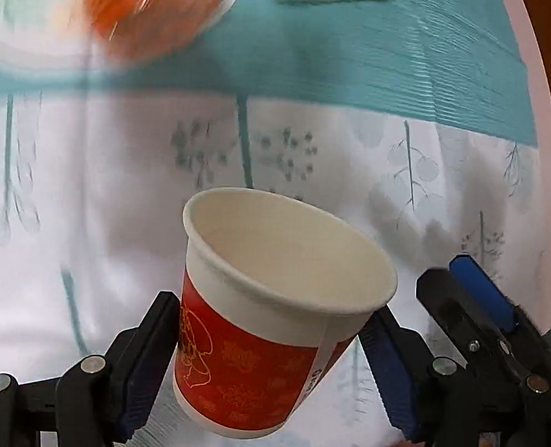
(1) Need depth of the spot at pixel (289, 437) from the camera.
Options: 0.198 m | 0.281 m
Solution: 0.198 m
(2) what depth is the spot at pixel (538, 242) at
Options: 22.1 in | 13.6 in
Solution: 13.6 in
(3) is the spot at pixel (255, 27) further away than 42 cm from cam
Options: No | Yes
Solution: No
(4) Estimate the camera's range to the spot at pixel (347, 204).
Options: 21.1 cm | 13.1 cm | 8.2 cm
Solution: 21.1 cm
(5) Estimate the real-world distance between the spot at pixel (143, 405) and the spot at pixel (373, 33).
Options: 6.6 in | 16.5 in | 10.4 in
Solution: 10.4 in
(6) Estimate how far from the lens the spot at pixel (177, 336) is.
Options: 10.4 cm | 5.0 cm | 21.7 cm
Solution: 10.4 cm
